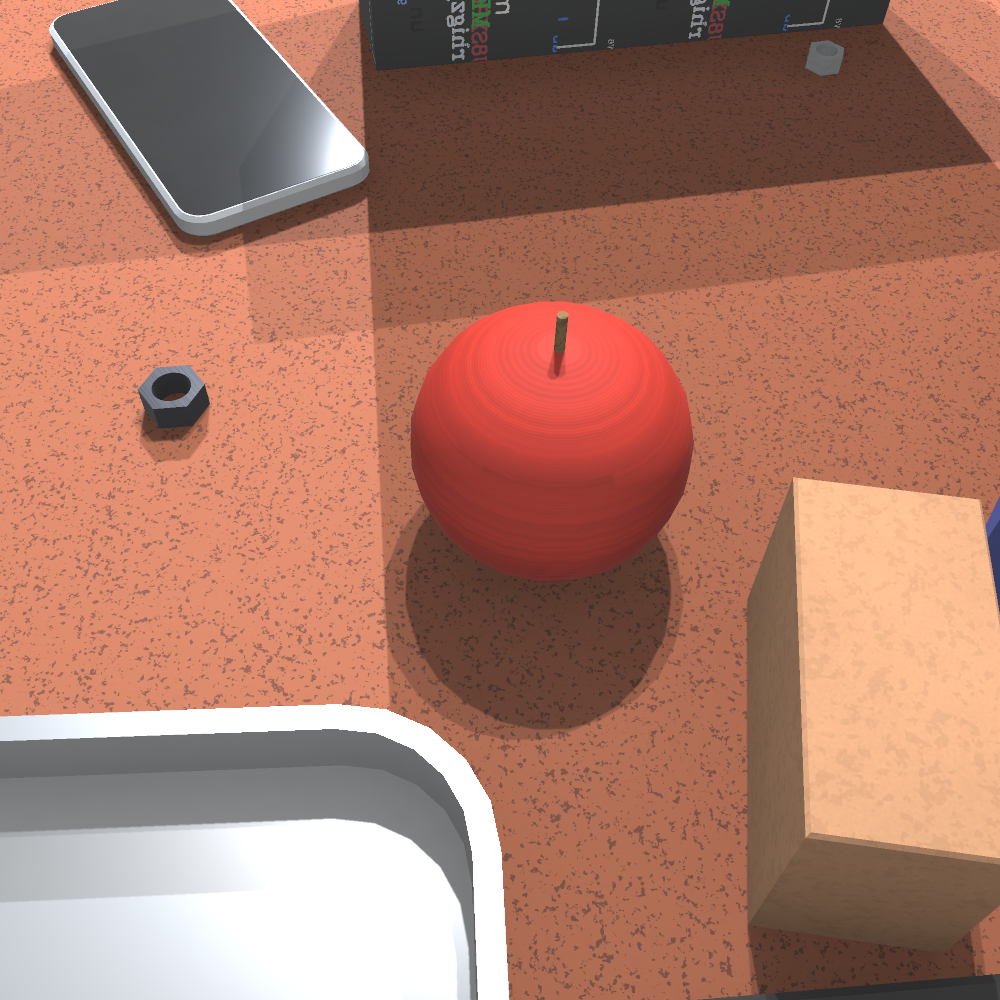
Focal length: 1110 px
front-most of the phone at (208, 110), pixel (330, 860): Pixel (330, 860).
the nut at (171, 385) camera range: 31.9 cm.
distance from the nut at (171, 385) to the phone at (208, 110): 12.9 cm.
